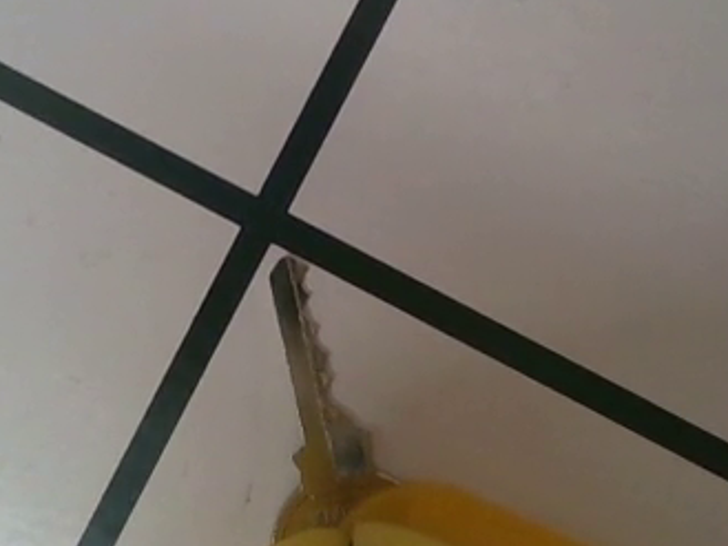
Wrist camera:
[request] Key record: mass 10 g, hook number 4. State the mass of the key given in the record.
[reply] 10 g
[request] how far is it the slim grey metal key seen at (306,381) to the spot at (720,129)
Answer in meters.
[reply] About 0.056 metres, straight-line.
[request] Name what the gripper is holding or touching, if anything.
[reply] a metal key
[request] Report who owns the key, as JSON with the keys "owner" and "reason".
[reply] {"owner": null, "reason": "The photo doesn't show who owns the key."}
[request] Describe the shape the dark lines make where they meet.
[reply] a cross
